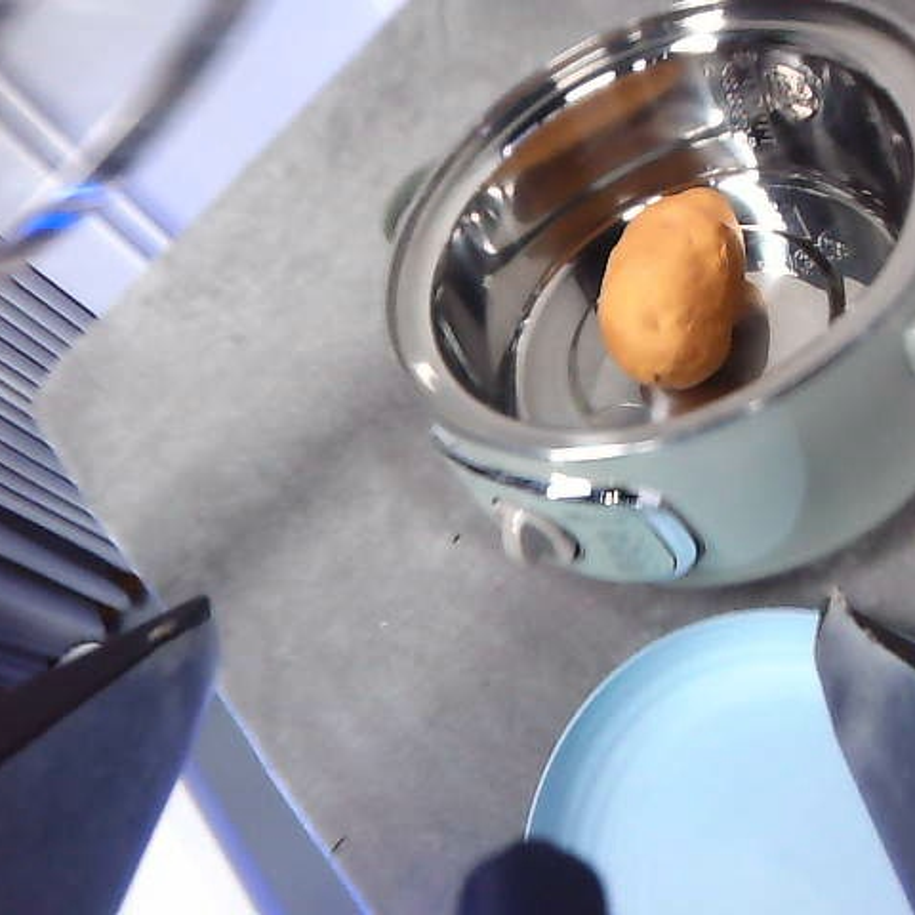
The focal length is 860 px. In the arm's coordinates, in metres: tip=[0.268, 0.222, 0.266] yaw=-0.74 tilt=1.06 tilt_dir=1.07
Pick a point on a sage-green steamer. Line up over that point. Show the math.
Sage-green steamer: pixel (734, 479)
Spot straight below the gripper: (773, 900)
Gap right in the picture ≈ 0.024 m, after correcting for the viewing angle (in raw pixels, the point is left of the landing spot)
Gap up in the picture ≈ 0.112 m
Picture right, in the arm's axes = (cos(yaw), sin(yaw)) = (cos(-0.74), sin(-0.74)) = (0.738, -0.674)
Picture up, in the arm's axes = (-sin(yaw), cos(yaw)) = (0.674, 0.738)
Move = gap right × picture right + gap up × picture up = 0.024 × (0.738, -0.674) + 0.112 × (0.674, 0.738) = (0.093, 0.066) m
New position = tip + move = (0.268, 0.222) + (0.093, 0.066) = (0.361, 0.288) m
Distance to move = √(0.093² + 0.066²) = 0.114 m
Lined up before the move (within 0.02 m)? 0.114 ≥ 0.02, so no
